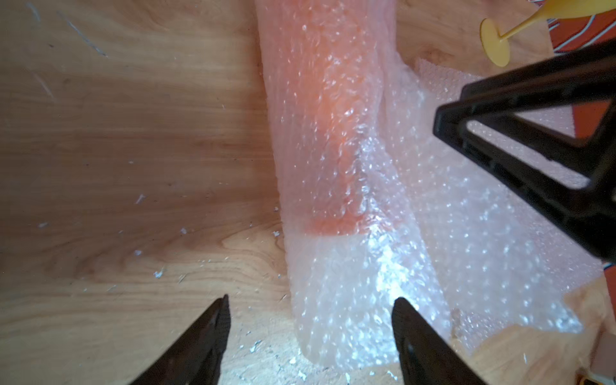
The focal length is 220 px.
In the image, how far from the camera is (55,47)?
5.18 inches

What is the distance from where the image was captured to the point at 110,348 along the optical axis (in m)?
0.124

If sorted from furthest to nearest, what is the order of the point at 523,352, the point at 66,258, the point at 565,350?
the point at 565,350, the point at 523,352, the point at 66,258

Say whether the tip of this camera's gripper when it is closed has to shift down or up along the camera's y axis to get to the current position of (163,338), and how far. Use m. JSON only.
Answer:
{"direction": "down", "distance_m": 0.038}

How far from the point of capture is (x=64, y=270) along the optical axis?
4.76 inches

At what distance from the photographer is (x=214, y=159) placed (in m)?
0.159

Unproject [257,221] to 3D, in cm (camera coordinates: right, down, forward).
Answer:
(-4.0, 2.5, 16.5)

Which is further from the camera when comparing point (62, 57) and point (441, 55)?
point (441, 55)

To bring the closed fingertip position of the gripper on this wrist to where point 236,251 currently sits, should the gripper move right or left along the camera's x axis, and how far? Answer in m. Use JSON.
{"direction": "left", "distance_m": 0.054}

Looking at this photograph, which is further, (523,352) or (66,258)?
(523,352)

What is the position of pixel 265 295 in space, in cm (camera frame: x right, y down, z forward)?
(-3.4, 7.5, 16.0)

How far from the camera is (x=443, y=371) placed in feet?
0.198

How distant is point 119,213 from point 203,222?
0.048 meters

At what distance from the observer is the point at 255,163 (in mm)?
170

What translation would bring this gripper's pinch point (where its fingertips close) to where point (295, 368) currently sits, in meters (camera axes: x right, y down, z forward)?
(-0.012, 0.077, 0.067)

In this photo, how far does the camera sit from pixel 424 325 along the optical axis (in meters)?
0.076

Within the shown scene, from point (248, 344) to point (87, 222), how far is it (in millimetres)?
125

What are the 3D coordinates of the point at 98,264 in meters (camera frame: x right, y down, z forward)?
(-0.125, 0.043, 0.127)

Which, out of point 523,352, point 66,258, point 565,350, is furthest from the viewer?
point 565,350

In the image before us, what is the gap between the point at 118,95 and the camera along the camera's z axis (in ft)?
0.462

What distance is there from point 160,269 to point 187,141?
0.269 feet

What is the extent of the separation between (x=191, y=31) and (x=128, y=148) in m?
0.094

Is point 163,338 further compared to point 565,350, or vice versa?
point 565,350

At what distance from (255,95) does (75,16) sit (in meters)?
0.117

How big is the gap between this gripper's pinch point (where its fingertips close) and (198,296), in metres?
0.091

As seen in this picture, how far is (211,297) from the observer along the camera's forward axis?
0.147m

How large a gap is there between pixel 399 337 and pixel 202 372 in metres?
0.077
